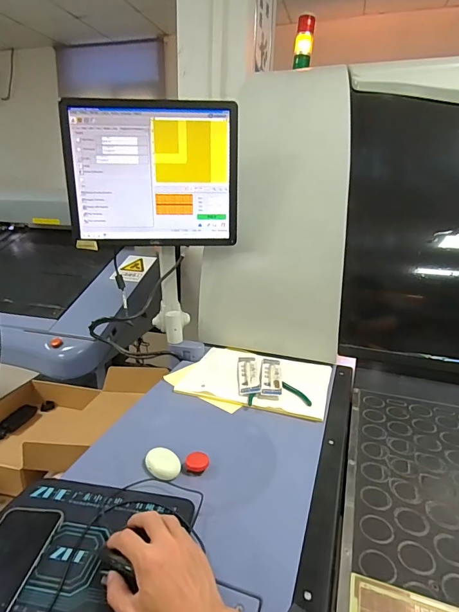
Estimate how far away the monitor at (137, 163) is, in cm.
85.0
